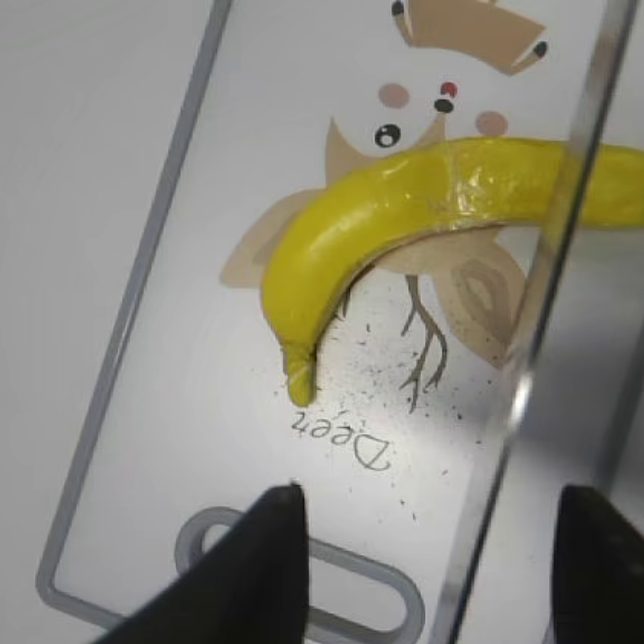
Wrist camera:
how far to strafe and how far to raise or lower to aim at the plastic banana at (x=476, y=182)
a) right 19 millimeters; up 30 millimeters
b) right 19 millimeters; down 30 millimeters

a) right 19 millimeters; up 30 millimeters

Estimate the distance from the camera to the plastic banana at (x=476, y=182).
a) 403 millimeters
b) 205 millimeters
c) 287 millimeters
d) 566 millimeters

c) 287 millimeters

